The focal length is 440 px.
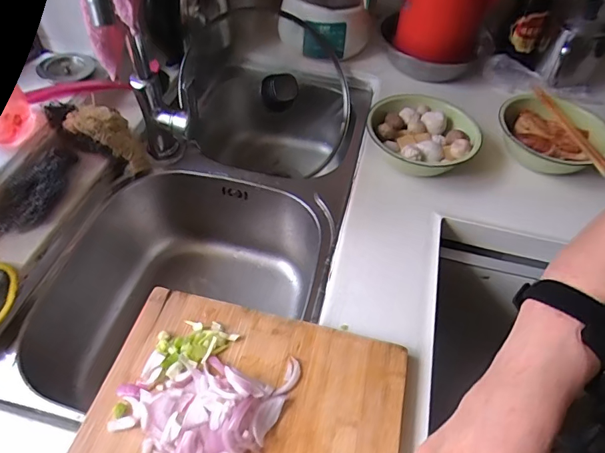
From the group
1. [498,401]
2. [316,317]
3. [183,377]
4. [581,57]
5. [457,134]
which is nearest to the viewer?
[498,401]

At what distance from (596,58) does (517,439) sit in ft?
2.655

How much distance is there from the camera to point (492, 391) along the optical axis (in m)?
0.293

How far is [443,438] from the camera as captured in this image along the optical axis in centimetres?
29.9

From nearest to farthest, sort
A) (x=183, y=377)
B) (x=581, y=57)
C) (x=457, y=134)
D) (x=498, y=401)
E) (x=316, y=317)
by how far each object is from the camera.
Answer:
1. (x=498, y=401)
2. (x=183, y=377)
3. (x=316, y=317)
4. (x=457, y=134)
5. (x=581, y=57)

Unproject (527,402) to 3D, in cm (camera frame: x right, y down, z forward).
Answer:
(14.2, 11.1, 27.7)

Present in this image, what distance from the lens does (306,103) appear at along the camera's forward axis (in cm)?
91.3

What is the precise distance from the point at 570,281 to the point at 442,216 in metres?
0.328

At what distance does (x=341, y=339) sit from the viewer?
490mm

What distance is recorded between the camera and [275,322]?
0.498m

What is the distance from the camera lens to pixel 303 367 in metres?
0.466

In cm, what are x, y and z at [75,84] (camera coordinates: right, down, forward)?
(-39.1, -24.4, 75.8)

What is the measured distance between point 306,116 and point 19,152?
53.0 centimetres

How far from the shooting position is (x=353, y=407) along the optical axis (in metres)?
0.443

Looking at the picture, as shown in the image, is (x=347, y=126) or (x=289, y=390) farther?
(x=347, y=126)

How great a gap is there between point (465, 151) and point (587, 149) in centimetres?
19.6

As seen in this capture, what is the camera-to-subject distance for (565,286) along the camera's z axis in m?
0.315

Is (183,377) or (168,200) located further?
(168,200)

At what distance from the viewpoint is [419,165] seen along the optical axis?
637 mm

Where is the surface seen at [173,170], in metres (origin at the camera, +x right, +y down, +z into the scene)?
(-0.215, -0.094, 0.735)

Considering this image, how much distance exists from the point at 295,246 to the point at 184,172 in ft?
0.748

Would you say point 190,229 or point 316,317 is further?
point 190,229

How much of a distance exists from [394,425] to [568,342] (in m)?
0.211
